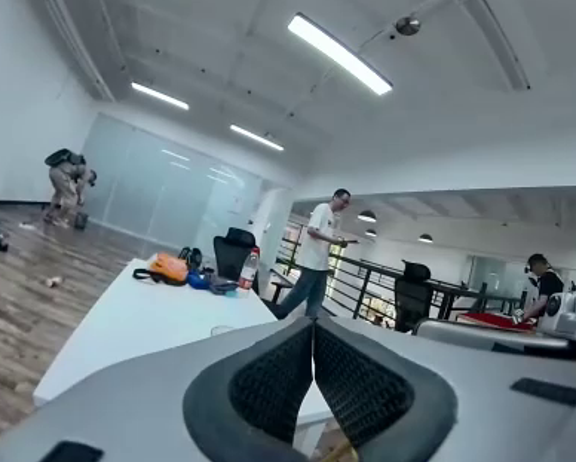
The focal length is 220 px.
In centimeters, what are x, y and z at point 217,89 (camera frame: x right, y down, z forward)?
(-163.0, -307.5, 433.7)

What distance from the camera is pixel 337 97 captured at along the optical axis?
11.985ft

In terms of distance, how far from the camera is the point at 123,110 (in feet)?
14.23

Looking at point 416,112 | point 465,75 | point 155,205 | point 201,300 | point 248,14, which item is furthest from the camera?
point 155,205

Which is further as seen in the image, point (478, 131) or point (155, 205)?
point (155, 205)

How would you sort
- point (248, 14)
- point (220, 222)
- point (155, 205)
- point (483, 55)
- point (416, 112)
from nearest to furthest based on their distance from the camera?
point (483, 55)
point (248, 14)
point (416, 112)
point (155, 205)
point (220, 222)

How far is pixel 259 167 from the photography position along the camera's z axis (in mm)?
5865

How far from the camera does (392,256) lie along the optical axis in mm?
5801

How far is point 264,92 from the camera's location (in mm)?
4297

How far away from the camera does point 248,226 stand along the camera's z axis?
588.1cm

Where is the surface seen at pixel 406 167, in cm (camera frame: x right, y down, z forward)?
(177.9, -95.3, 301.1)

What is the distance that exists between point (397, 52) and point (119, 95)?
5.96 m

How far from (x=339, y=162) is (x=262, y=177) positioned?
2.23 m

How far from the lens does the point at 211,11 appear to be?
2.38 meters

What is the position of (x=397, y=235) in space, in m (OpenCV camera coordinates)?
(3.063, 0.166, 5.876)

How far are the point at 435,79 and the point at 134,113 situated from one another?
6.20 metres

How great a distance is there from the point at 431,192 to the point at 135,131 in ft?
20.14

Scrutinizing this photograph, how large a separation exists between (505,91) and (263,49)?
364.2 cm

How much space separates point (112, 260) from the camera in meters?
2.80

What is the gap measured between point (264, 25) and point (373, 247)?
19.265 ft

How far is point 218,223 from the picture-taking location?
18.196ft

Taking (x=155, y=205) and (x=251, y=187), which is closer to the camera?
(x=155, y=205)

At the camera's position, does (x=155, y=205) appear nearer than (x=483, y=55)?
No
